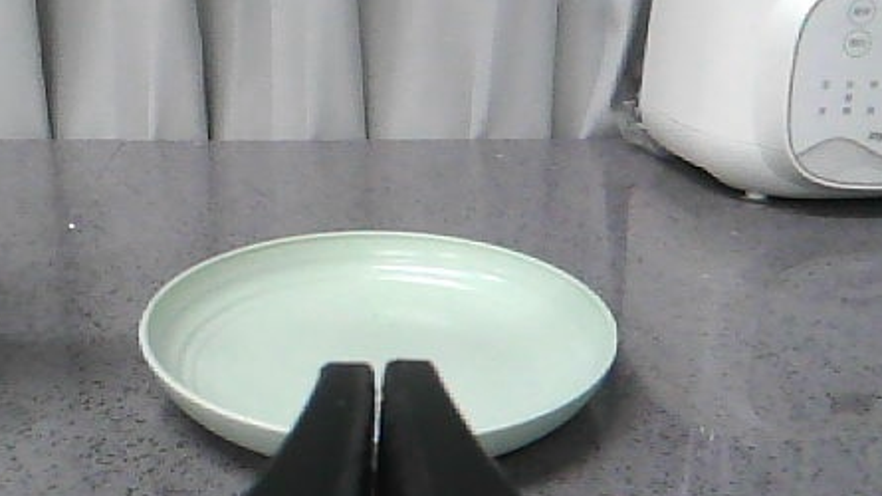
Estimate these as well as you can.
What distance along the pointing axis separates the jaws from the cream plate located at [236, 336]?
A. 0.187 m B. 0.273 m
B
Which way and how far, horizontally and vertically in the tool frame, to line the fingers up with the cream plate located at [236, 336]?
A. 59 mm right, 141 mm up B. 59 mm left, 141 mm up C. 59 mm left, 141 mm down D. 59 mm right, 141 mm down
C
